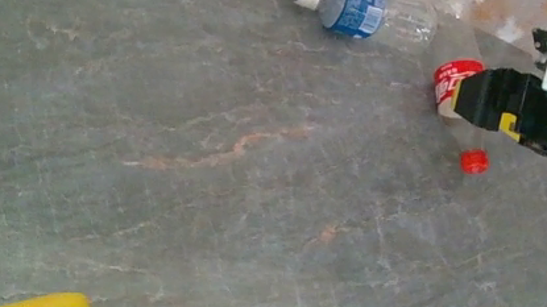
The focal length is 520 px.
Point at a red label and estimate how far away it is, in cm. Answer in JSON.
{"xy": [452, 73], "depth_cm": 60.4}
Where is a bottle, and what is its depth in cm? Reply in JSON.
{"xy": [355, 7], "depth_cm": 54.2}
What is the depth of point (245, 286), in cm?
41.1
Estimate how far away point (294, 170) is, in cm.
48.1
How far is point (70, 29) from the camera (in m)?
0.416
